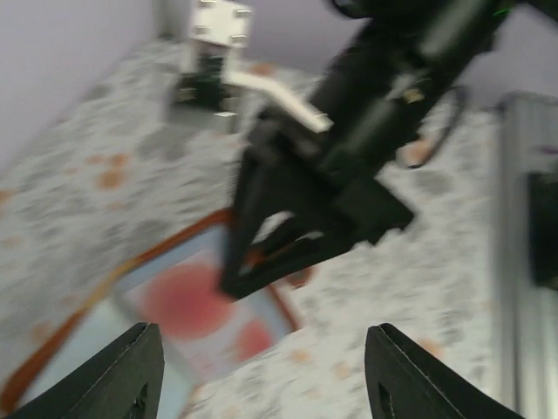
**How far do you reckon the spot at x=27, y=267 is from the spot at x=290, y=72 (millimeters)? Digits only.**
567

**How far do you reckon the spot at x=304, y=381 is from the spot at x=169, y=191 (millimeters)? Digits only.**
317

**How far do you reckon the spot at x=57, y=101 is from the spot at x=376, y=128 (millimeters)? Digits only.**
624

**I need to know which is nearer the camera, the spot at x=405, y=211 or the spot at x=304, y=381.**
spot at x=405, y=211

